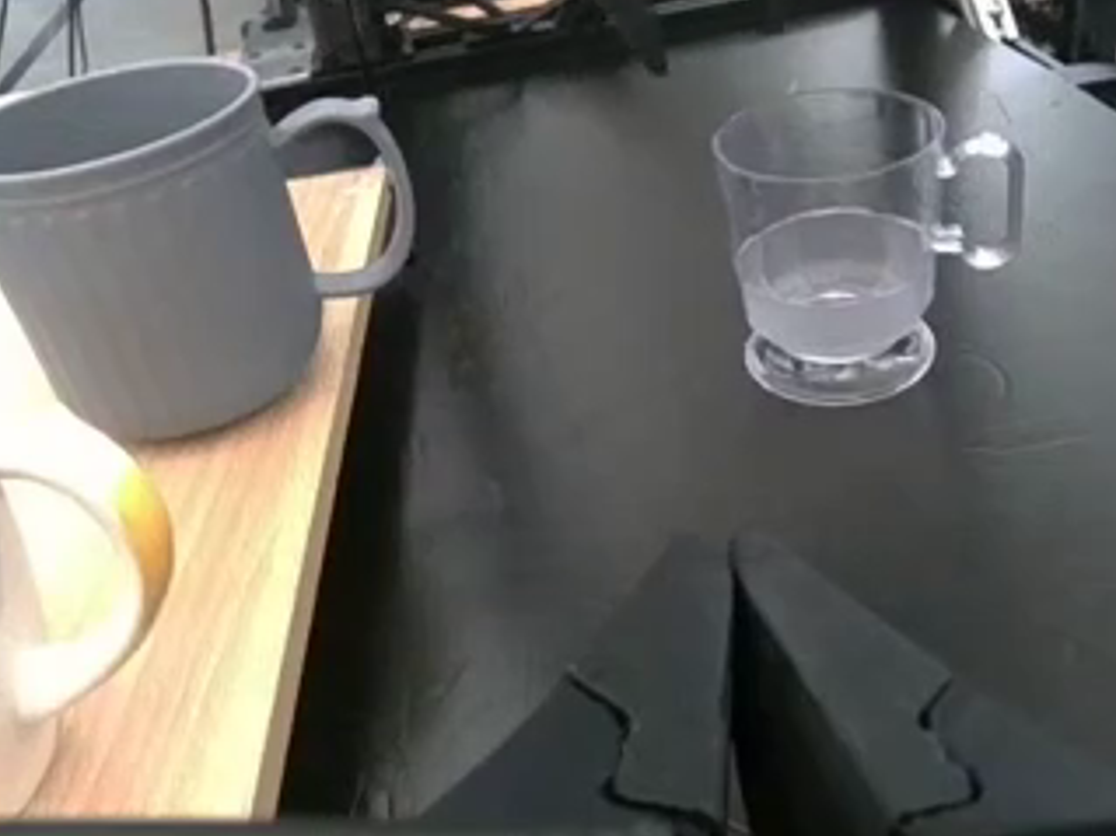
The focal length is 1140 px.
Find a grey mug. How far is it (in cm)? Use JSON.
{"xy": [113, 176], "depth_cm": 28.7}
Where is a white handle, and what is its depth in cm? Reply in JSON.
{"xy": [43, 449], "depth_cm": 19.8}
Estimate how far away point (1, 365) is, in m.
0.38
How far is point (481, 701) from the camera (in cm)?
29.3
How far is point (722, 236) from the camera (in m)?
0.49
